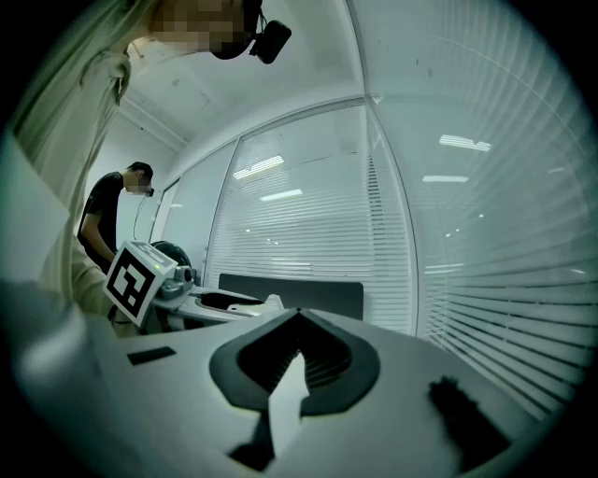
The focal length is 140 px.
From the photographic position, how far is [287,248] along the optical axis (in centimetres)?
64.6

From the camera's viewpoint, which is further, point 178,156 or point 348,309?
point 178,156

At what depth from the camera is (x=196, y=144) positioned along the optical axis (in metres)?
1.285

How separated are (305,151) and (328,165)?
18.1 cm

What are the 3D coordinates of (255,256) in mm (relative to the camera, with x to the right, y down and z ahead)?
(-230, 98, 707)

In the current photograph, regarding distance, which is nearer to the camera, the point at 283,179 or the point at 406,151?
the point at 406,151

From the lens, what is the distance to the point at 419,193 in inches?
17.73

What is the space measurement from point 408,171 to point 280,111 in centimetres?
100.0

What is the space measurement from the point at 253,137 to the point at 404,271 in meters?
1.260

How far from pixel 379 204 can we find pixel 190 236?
4.294 feet

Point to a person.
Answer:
(107, 219)

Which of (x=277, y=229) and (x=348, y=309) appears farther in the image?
(x=277, y=229)

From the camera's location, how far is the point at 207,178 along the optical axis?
1038mm

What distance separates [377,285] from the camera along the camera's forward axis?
0.481 m

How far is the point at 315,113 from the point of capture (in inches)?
29.96

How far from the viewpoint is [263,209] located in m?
0.743

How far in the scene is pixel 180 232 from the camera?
3.479 ft

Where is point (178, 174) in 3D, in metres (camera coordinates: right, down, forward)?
(-1.430, -0.750, 1.282)
